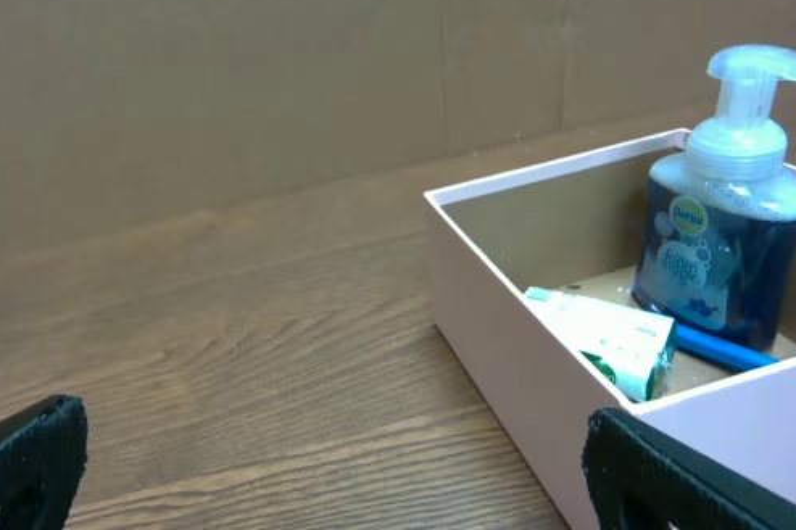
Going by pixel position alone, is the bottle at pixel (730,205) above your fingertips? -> Yes.
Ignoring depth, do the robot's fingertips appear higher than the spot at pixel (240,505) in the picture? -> Yes.
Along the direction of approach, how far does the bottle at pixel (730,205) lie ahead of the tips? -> About 180 millimetres.
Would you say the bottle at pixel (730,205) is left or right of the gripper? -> Right.
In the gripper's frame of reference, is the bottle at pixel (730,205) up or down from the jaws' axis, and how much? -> Down by 30 millimetres.
